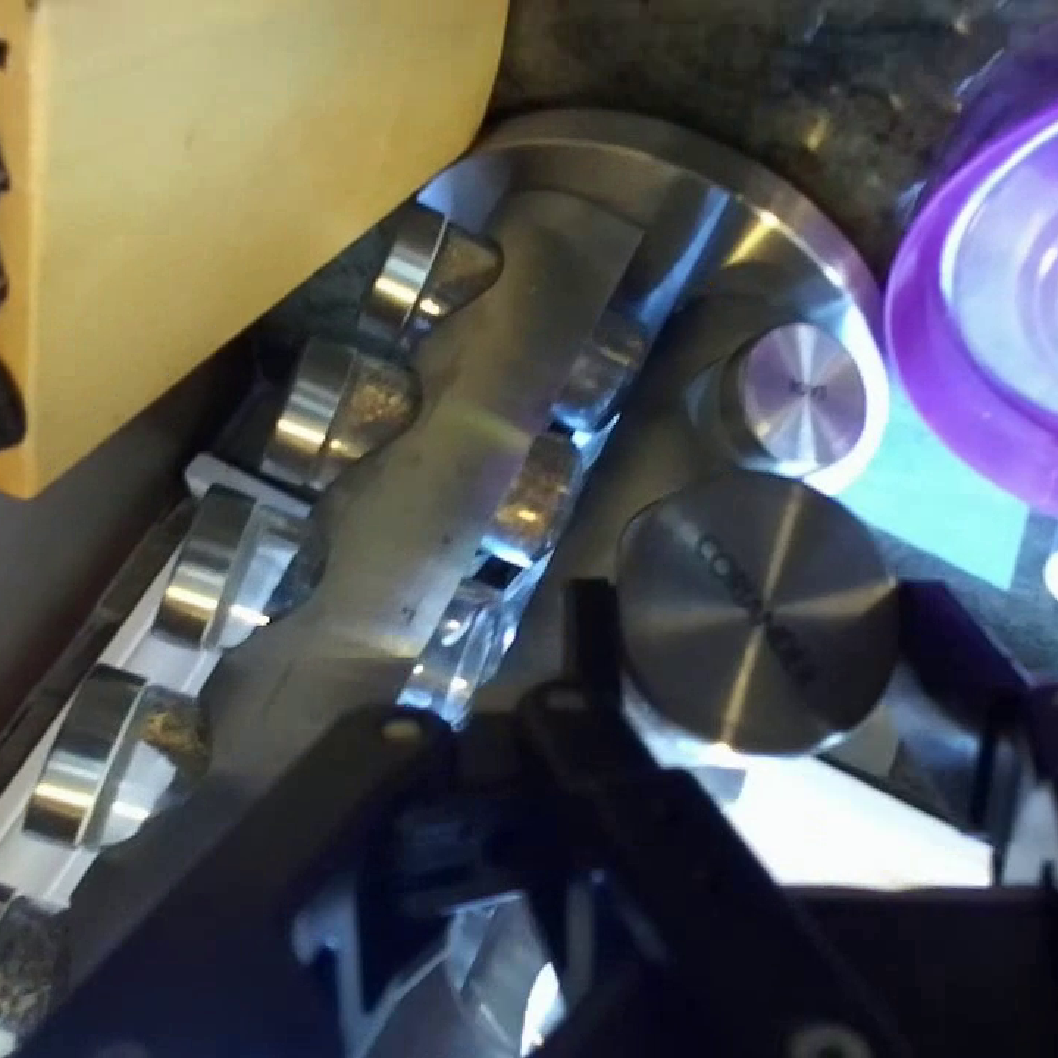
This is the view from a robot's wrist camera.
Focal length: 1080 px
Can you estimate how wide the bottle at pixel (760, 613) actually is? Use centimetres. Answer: About 4 cm across.
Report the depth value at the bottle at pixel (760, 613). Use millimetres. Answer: Roughly 153 mm from the viewpoint.
